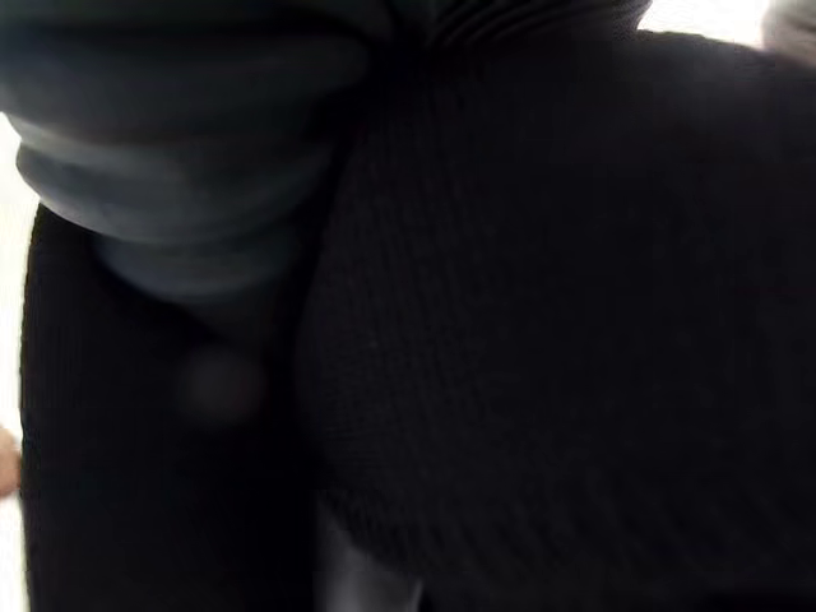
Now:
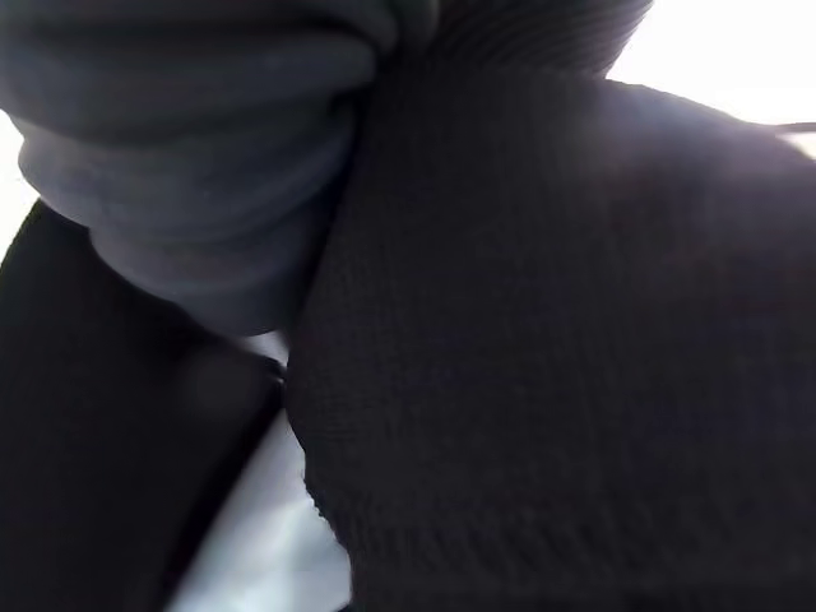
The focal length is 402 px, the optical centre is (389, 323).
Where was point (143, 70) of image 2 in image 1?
on the gripper
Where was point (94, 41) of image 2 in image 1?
on the gripper
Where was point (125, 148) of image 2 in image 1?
on the gripper
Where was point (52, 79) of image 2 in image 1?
on the gripper
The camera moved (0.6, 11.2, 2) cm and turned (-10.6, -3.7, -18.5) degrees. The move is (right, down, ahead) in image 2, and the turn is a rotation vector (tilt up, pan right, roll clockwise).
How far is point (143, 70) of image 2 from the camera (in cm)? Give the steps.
In image 1: it moves with the camera, so can't triangulate
Depth by eye ≈ 3.5 cm
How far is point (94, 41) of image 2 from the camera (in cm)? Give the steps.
In image 1: it moves with the camera, so can't triangulate
Depth by eye ≈ 3.4 cm
